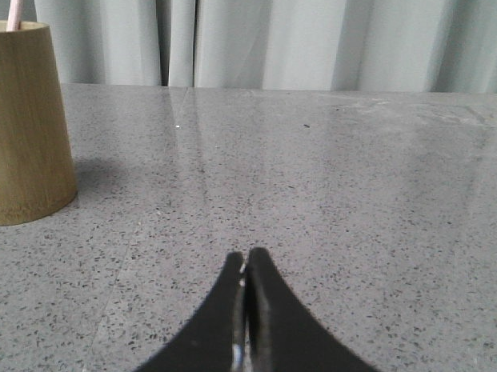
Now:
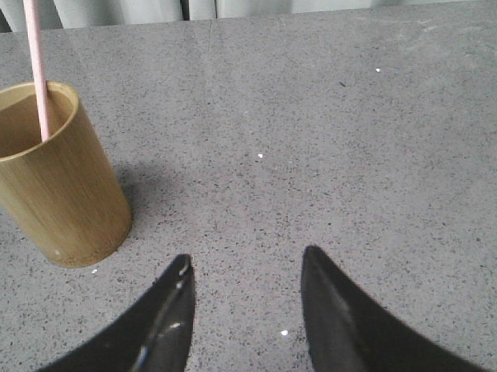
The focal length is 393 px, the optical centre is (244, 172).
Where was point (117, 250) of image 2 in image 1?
[51, 215]
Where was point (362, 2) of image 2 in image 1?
[322, 86]
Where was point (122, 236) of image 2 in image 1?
[61, 202]
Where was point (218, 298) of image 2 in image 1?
[163, 254]
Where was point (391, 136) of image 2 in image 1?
[354, 156]
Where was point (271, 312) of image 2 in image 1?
hidden
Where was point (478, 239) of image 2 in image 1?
[449, 222]
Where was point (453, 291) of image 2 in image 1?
[429, 258]
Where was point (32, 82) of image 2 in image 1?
[5, 20]
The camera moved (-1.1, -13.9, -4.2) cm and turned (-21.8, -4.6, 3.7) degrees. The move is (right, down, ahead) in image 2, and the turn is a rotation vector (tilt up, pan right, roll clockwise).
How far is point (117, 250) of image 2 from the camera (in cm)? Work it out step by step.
Same point in image 1: (51, 215)
Lens distortion: small
With the camera's turn undone = (51, 215) rotated by (21.8, 4.6, -3.7) degrees = (83, 75)
Parallax in y = 75 − 250 = -175 px
Pixels from centre = 75 − 172 = -97 px
Depth = (focal length × move down − pixels from centre × move ahead) ÷ parallax = (393 × (-13.9) − (-97) × (-4.2)) ÷ (-175) = (-5462.7 − 407.4) ÷ (-175) = -5870.1 ÷ (-175) = 33.5 cm
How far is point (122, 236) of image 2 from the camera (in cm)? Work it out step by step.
Same point in image 1: (61, 202)
Lens distortion: small
With the camera's turn undone = (61, 202) rotated by (21.8, 4.6, -3.7) degrees = (90, 61)
Parallax in y = 61 − 236 = -175 px
Pixels from centre = 61 − 172 = -111 px
Depth = (focal length × move down − pixels from centre × move ahead) ÷ parallax = (393 × (-13.9) − (-111) × (-4.2)) ÷ (-175) = (-5462.7 − 466.2) ÷ (-175) = -5928.9 ÷ (-175) = 33.9 cm
